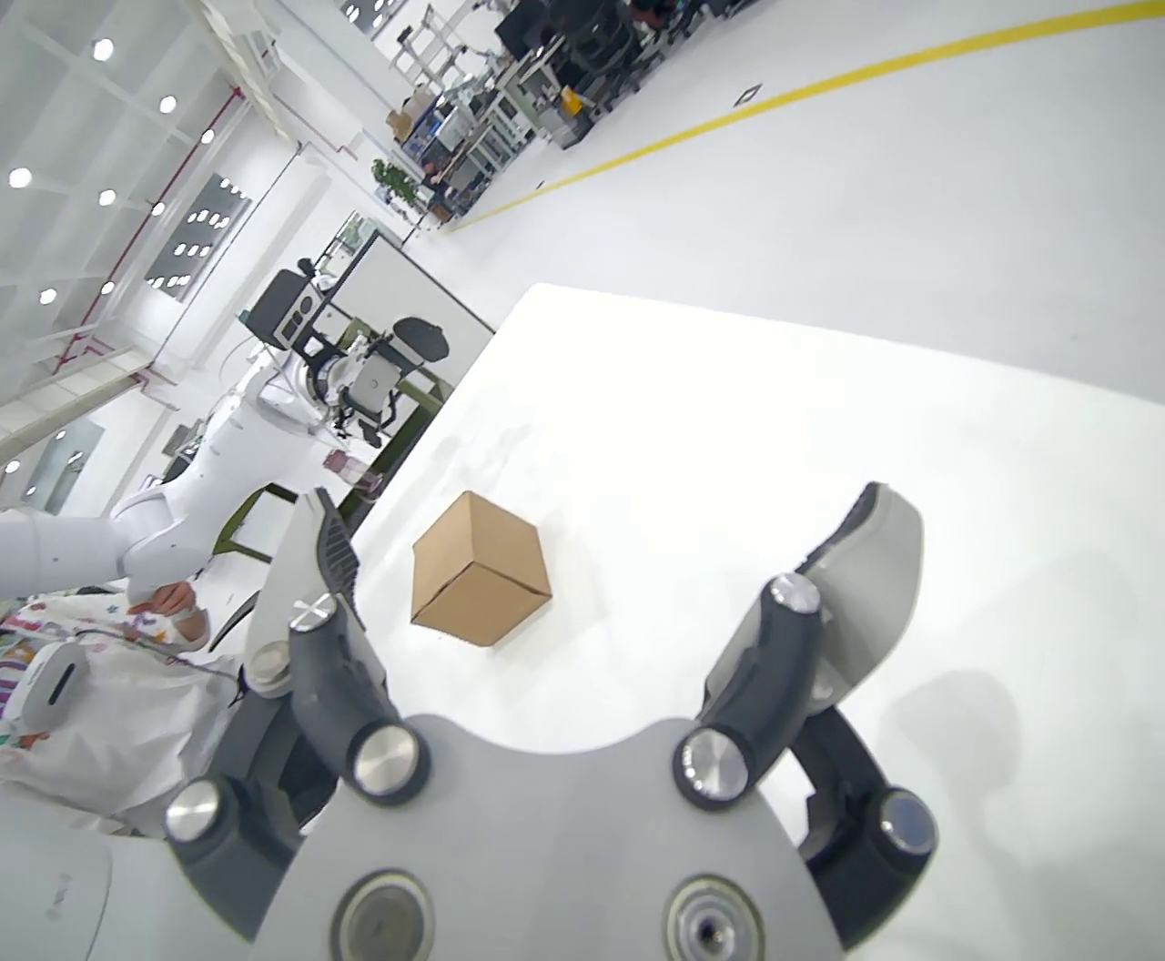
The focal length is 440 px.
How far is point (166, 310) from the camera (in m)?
5.16
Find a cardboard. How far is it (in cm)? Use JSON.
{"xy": [479, 569], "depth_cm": 31.8}
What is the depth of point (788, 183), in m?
1.42
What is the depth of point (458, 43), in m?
4.16
